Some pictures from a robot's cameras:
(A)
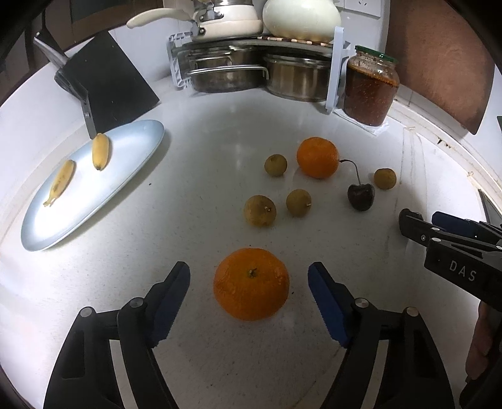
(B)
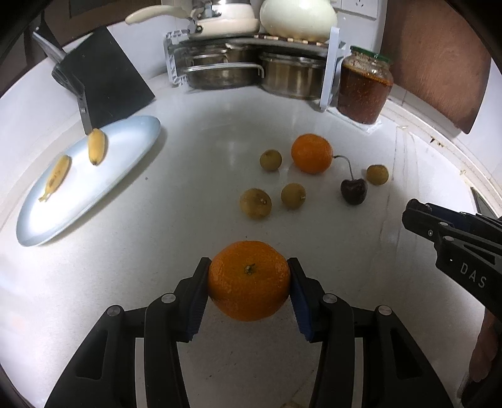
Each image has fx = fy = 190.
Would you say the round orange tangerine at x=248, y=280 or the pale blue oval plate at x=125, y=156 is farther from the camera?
The pale blue oval plate.

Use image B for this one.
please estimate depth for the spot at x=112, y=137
258 millimeters.

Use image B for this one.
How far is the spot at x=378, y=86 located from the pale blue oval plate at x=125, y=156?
417 millimeters.

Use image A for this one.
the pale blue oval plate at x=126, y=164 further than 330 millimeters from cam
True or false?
False.

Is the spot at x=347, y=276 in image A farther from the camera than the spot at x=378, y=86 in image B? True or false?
False.

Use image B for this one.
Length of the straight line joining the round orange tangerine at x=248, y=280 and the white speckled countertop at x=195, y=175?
151 millimeters.

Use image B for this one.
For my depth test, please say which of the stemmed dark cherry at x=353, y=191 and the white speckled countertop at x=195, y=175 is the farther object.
The white speckled countertop.

